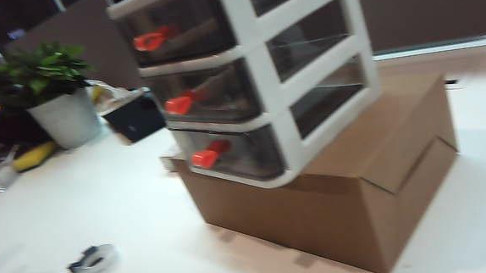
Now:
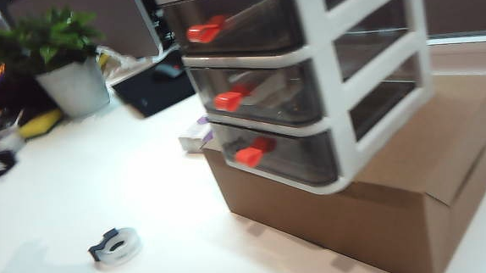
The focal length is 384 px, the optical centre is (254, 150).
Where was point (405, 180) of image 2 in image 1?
[346, 168]
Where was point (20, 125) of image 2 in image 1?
[15, 159]
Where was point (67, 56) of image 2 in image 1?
[57, 87]
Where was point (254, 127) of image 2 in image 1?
[205, 129]
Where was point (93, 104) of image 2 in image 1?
[85, 134]
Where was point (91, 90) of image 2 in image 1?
[82, 120]
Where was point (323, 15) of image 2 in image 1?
[254, 19]
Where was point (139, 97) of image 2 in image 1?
[126, 123]
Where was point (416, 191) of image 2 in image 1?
[353, 176]
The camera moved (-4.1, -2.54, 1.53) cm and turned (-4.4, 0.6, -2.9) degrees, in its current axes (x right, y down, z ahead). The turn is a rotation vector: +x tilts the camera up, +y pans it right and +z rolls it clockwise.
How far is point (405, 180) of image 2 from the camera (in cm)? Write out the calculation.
Match in image 1: (346, 168)
Lens distortion: small
With the camera's turn undone = (346, 168) rotated by (4.4, -0.6, 2.9) degrees = (341, 143)
Shift in x = 341 - 405 = -64 px
Pixels from centre = 341 - 254 = 87 px
Depth = (focal length × move right - pixels from centre × move ahead) / shift = (384 × (-4.1) - 87 × 1.53) / (-64) = (-1574.4 - 133.11) / (-64) = -1707.51 / (-64) = 26.7 cm
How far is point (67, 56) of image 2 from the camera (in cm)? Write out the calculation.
Match in image 1: (57, 87)
Lens distortion: small
With the camera's turn undone = (57, 87) rotated by (4.4, -0.6, 2.9) degrees = (53, 46)
Shift in x = 53 - 67 = -14 px
Pixels from centre = 53 - 254 = -201 px
Depth = (focal length × move right - pixels from centre × move ahead) / shift = (384 × (-4.1) - (-201) × 1.53) / (-14) = (-1574.4 - (-307.53)) / (-14) = -1266.87 / (-14) = 90.5 cm
